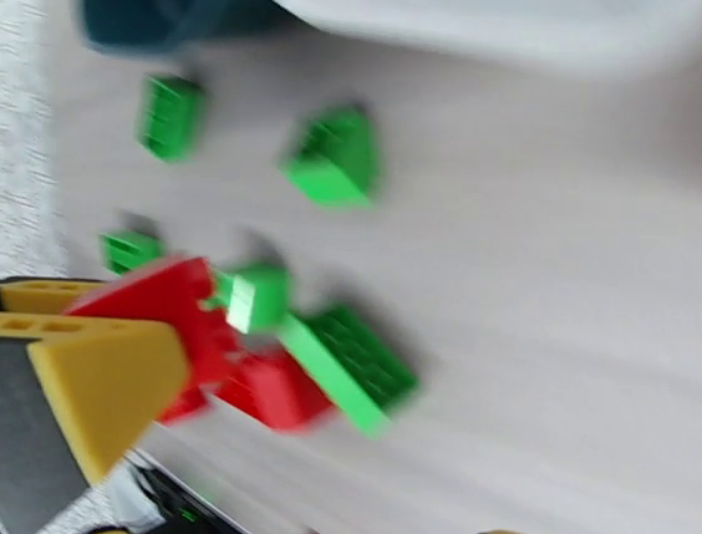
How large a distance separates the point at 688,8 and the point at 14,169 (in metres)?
0.667

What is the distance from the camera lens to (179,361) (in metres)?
0.123

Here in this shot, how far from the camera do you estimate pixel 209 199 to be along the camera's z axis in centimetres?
31.7

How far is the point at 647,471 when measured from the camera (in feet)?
0.566

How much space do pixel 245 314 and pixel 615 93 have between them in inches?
8.27

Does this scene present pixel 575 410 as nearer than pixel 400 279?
Yes

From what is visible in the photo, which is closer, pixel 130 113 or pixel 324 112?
pixel 324 112

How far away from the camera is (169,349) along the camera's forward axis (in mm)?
121

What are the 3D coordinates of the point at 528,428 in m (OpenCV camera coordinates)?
(0.077, 0.068, 0.208)

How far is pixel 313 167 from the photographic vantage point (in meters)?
0.213

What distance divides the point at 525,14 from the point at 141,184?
0.305 meters

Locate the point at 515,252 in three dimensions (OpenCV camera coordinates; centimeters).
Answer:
(6.4, -0.6, 19.7)

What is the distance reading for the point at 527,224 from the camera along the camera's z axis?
0.191 m

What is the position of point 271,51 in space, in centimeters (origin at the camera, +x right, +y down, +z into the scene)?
(-3.9, -11.2, 25.3)

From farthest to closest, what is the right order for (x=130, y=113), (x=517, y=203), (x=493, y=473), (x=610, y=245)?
(x=130, y=113), (x=493, y=473), (x=517, y=203), (x=610, y=245)

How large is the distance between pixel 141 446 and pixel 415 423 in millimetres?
387

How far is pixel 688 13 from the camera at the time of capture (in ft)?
0.403

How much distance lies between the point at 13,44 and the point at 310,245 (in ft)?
1.727

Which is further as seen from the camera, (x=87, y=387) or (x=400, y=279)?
(x=400, y=279)

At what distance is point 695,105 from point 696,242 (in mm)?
46

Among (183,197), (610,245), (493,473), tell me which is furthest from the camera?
(183,197)

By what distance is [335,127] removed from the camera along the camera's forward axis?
0.221 m

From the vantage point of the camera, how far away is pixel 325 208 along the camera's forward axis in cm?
25.6
